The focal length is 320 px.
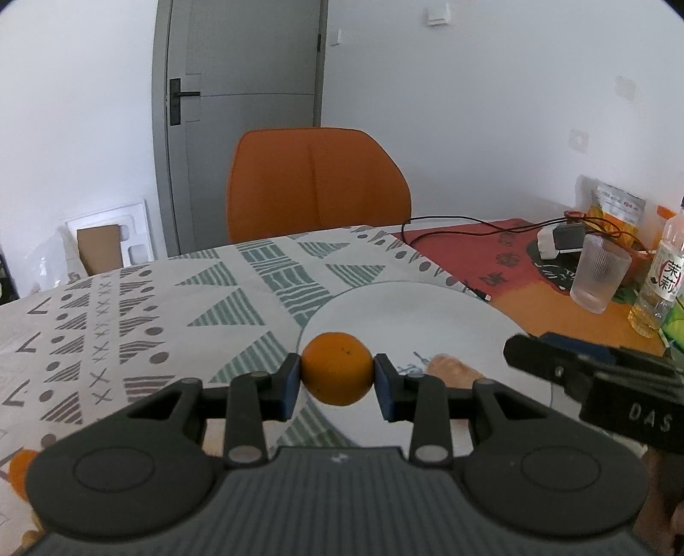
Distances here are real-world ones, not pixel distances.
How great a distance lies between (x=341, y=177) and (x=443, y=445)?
2.545ft

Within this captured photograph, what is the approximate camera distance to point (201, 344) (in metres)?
0.272

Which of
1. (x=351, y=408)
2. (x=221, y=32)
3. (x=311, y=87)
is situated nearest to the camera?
(x=351, y=408)

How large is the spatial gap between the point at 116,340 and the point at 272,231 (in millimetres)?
455

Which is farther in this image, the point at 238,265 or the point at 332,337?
the point at 238,265

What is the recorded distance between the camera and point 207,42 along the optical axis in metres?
1.085

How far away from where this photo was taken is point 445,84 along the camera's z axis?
0.852 m

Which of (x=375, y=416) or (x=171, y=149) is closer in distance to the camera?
(x=375, y=416)

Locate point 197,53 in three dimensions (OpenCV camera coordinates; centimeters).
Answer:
(-67.5, -110.2, 109.1)

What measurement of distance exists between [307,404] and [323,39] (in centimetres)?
179.8

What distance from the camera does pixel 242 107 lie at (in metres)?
1.352

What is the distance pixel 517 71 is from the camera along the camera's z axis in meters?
0.621

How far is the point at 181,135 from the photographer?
1.269m

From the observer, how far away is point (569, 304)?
390 millimetres

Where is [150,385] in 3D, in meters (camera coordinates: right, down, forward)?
(-0.159, 0.084, 0.223)

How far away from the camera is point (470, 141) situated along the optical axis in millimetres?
848

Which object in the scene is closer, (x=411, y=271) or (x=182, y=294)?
(x=182, y=294)

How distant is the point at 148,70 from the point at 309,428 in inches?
63.76

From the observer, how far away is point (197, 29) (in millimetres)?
1021

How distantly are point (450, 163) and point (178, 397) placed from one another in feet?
3.442

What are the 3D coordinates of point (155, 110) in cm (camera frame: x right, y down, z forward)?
(-86.4, -82.1, 113.6)

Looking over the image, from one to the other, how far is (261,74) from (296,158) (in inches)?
39.63

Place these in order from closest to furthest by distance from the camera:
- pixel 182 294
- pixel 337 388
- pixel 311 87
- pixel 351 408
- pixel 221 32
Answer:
pixel 337 388 → pixel 351 408 → pixel 182 294 → pixel 221 32 → pixel 311 87
